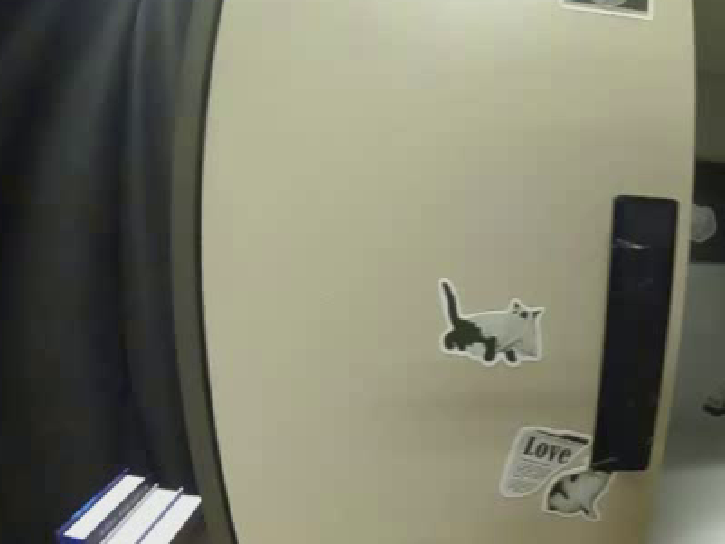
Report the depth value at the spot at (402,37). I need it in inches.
Looks like 10.6 inches.
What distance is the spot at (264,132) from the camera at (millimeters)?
It's roughly 286 millimeters from the lens.
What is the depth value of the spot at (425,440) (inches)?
Its depth is about 11.4 inches.
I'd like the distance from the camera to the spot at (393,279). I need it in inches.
Approximately 11.1 inches.
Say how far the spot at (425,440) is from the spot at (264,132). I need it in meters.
About 0.198 meters, straight-line.
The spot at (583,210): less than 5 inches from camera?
No
